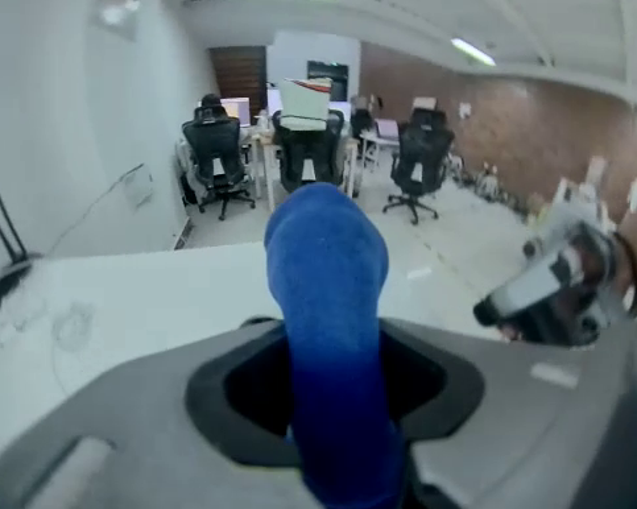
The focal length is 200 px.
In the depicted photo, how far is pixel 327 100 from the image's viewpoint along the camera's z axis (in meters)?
0.995

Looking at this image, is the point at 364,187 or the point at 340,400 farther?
the point at 364,187

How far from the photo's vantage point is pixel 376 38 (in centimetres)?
217.7

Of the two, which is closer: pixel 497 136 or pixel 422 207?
pixel 422 207

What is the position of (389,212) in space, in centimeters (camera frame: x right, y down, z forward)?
(81.6, -46.2, 214.7)

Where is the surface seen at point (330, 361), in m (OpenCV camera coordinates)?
(0.005, 0.043, 0.077)

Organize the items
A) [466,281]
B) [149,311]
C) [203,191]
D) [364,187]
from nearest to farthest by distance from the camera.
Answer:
[149,311], [466,281], [203,191], [364,187]

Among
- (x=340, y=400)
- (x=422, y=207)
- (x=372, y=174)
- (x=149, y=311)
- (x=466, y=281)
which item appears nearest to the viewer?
(x=340, y=400)

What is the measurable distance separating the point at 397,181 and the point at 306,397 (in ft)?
6.883

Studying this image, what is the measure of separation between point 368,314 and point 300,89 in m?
1.343

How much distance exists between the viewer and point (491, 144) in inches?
116.87

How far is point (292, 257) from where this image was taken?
0.091 m

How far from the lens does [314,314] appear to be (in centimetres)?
8.1

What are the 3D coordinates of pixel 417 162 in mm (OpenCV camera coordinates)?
(935, -839, 1606)

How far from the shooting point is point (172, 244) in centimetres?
129.2

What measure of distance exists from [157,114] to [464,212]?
3488 mm

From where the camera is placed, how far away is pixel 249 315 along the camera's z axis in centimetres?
28.7

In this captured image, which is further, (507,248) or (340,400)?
(507,248)

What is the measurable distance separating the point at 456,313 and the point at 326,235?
1.516 metres

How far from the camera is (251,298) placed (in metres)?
0.311

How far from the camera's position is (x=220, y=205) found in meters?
2.097

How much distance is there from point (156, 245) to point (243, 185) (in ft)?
5.096

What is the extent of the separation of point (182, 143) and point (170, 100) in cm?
47.2
